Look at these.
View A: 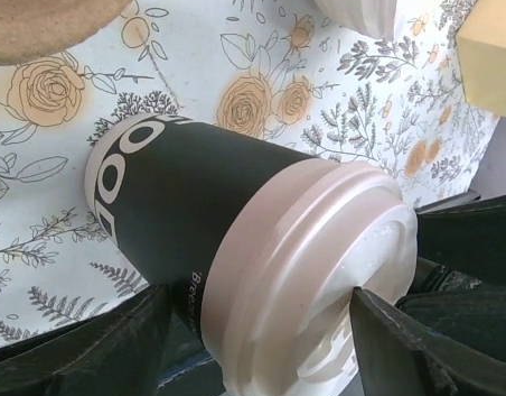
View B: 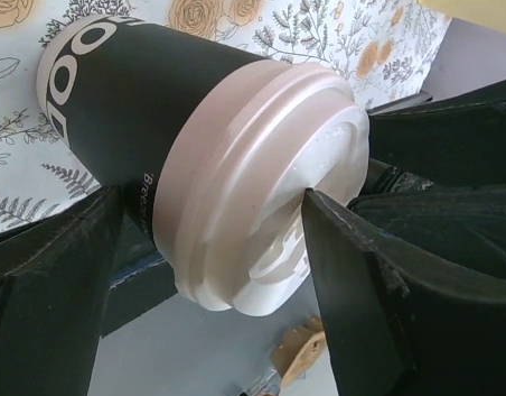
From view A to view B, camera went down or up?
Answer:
down
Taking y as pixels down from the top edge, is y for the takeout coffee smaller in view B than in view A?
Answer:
yes
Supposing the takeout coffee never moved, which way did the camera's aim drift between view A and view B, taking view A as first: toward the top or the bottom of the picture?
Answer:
the bottom
